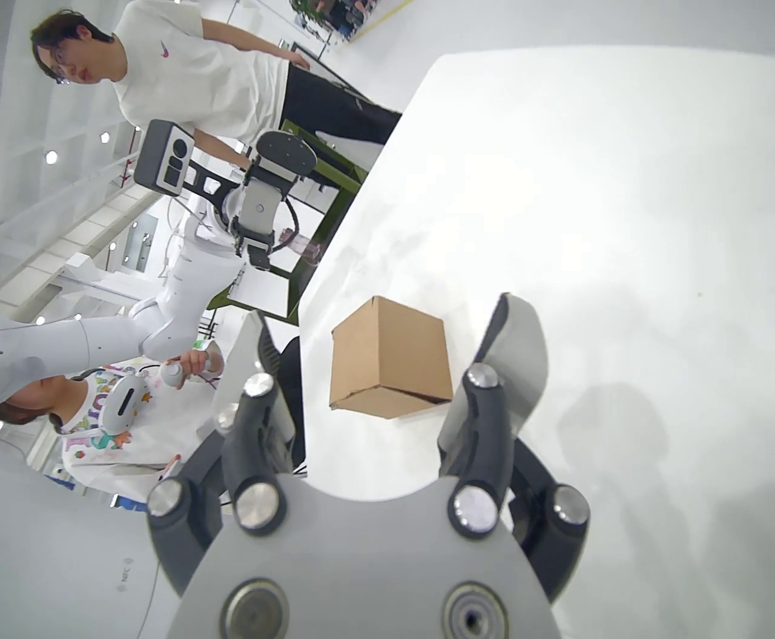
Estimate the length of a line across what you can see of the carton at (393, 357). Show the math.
Physical size ~ 11.1 cm
Opposite edges: (332, 355), (448, 360)
Size in pixels = sqrt((448 - 332)**2 + (360 - 355)**2) = 116 px
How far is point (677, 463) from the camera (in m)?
0.122
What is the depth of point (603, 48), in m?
0.220
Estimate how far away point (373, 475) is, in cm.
30.6
